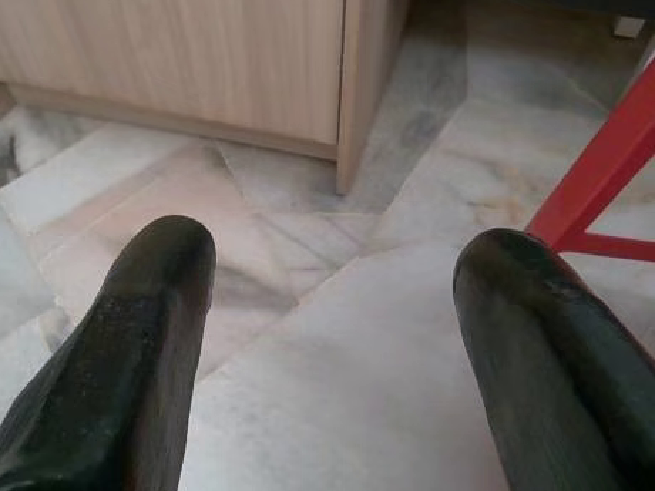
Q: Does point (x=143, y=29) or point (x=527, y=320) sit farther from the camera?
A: Between point (x=143, y=29) and point (x=527, y=320), the more distant from the lens is point (x=143, y=29).
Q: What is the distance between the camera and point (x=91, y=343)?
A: From the lens, point (x=91, y=343) is about 6.4 cm away.
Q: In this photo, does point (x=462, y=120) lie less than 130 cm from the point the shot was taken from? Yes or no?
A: yes
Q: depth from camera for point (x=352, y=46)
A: The depth of point (x=352, y=46) is 60.9 cm.
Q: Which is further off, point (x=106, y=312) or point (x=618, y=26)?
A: Of point (x=106, y=312) and point (x=618, y=26), the more remote from the camera is point (x=618, y=26).
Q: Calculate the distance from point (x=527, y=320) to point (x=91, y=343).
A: The distance separating point (x=527, y=320) and point (x=91, y=343) is roughly 5.5 cm.
